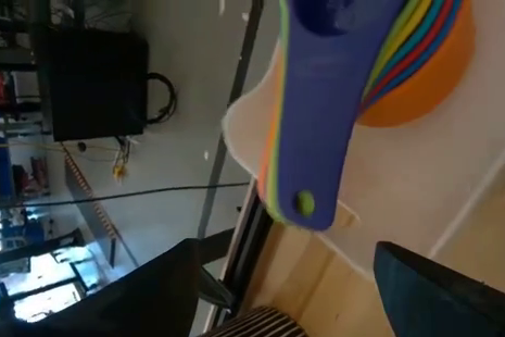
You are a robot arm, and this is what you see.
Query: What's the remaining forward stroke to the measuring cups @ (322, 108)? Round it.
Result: 4 cm
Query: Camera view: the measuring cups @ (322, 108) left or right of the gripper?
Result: Right
